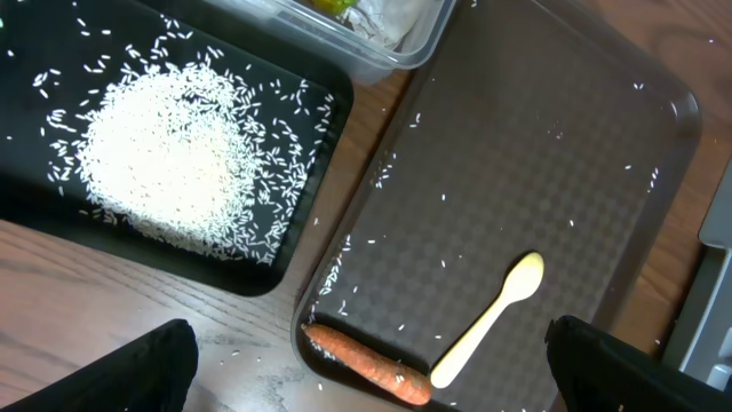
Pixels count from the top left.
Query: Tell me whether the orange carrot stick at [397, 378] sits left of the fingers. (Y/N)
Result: N
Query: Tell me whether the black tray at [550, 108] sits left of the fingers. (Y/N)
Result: N
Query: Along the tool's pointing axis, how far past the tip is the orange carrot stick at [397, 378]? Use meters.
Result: 0.155
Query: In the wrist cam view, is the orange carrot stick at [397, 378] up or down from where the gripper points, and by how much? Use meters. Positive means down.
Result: +0.206
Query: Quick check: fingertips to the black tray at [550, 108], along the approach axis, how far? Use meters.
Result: 0.297
